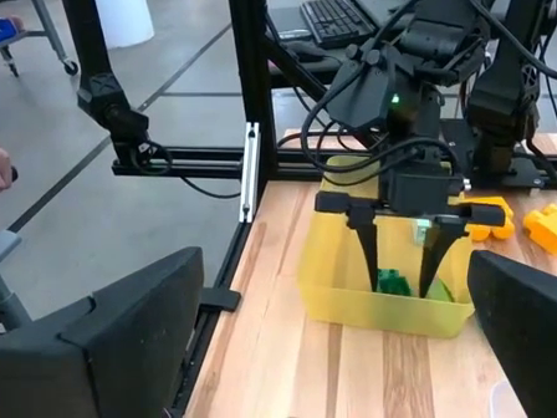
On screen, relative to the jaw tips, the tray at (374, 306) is lower.
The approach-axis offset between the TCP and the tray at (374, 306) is 25.1 cm.
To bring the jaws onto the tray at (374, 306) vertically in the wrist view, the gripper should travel 19.6 cm down.
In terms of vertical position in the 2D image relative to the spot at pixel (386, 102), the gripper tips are further down.
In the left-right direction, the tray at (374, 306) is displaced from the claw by 6.6 cm to the right.
